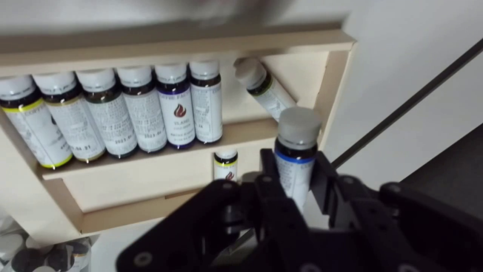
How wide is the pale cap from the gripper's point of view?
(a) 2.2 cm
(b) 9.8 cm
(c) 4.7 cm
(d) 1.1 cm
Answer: a
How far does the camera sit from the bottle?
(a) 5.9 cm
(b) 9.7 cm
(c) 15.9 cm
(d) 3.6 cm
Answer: c
